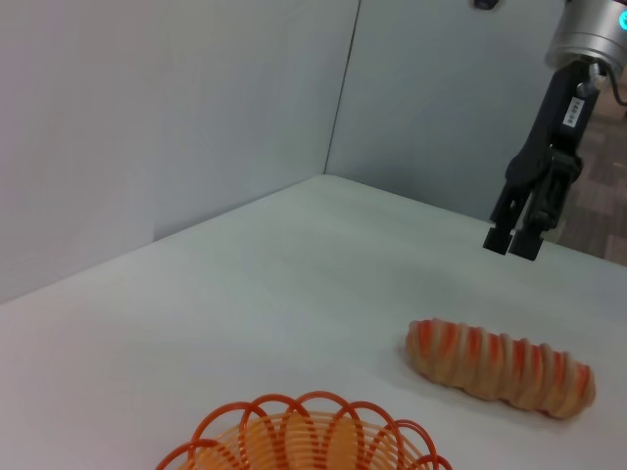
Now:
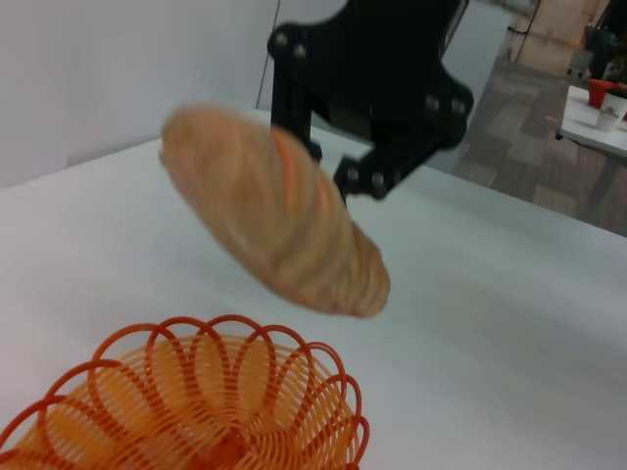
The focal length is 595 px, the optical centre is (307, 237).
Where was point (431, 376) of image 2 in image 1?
[521, 453]
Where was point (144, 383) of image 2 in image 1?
[239, 462]
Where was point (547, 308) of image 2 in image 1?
out of view
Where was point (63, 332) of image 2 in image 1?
[157, 406]
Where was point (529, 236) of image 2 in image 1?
[611, 297]
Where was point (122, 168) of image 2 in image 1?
[203, 239]
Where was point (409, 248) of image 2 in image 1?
[487, 313]
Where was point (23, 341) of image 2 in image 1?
[121, 415]
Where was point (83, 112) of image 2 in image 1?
[168, 188]
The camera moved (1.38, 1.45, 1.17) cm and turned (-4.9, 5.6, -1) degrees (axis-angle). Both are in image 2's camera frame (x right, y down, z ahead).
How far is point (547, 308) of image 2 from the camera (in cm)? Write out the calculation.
Match in image 1: out of view, so can't triangulate
Estimated depth: about 52.9 cm
